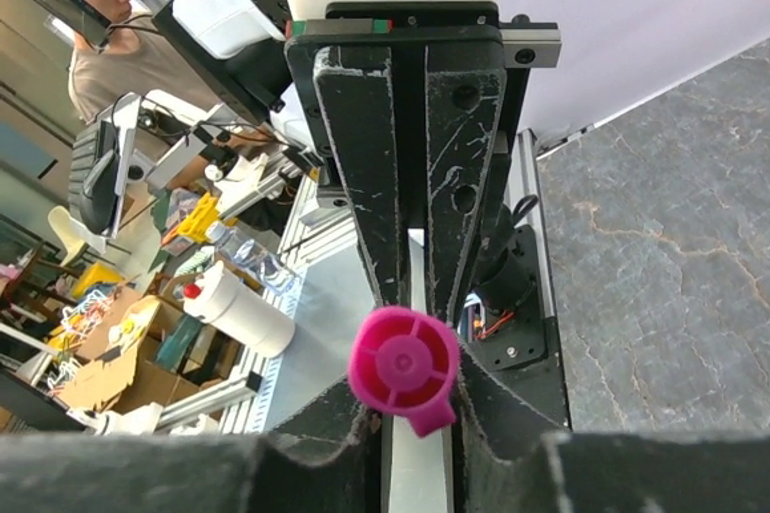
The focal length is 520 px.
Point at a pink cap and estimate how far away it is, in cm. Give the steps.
Pixel: (403, 367)
Edges: (349, 367), (457, 374)
Apparent size = sqrt((457 - 349)**2 + (374 - 367)**2) = 108 px
True size ~ 1.8 cm
Distance from the camera = focal length * true size / apparent size = 520 * 1.8 / 108 = 8.7 cm
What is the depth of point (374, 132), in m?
0.148
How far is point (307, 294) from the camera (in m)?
0.923
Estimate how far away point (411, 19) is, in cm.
14.7
